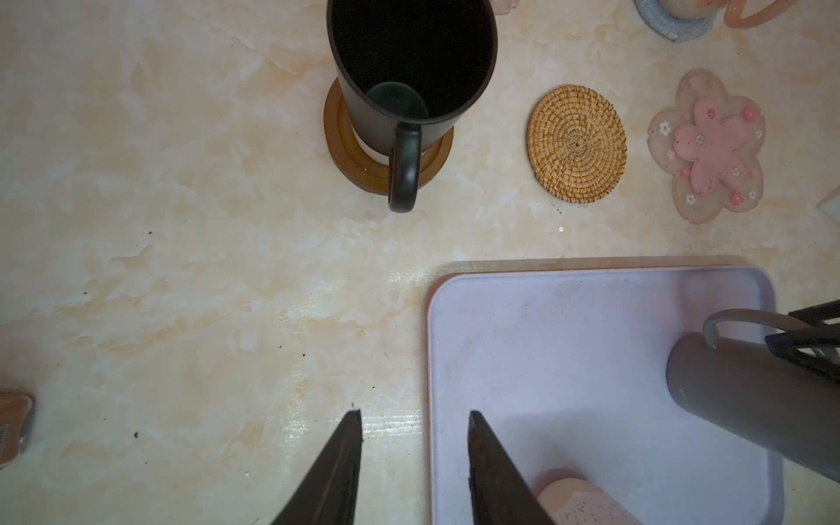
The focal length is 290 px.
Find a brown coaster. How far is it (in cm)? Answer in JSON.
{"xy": [575, 132], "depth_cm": 28.4}
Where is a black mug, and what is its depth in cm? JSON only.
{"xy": [407, 84], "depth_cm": 24.1}
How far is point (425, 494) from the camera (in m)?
0.25
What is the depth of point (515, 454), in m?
0.27
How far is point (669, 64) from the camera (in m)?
0.31
